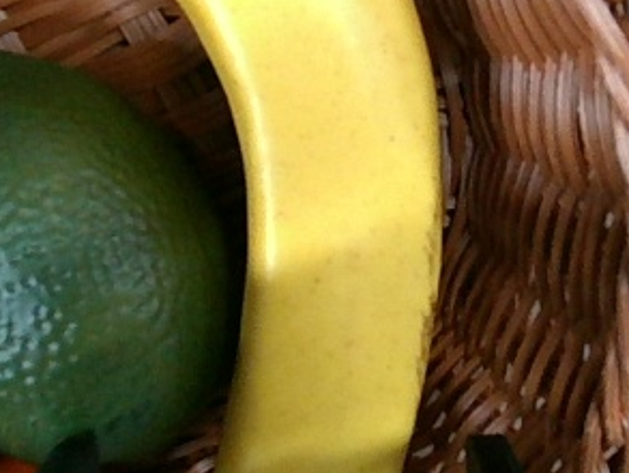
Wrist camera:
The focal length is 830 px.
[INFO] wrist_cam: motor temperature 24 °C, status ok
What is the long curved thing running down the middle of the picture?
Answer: It looks like a yellow banana.
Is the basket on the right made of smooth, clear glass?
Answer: No, the basket is brown and woven, like wicker.
Less than 33 cm from the camera: is that where the point at (340, 207) is? True or false?
Answer: true
please estimate depth for the point at (288, 403)
I need it in centimeters. No need to be exact. Digits only.
Answer: 15
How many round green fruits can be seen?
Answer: Just one.
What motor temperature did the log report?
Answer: 24 °C
Is the point at (129, 56) further back in the scene than the green fruit @ (48, 254)? True or false?
Answer: true
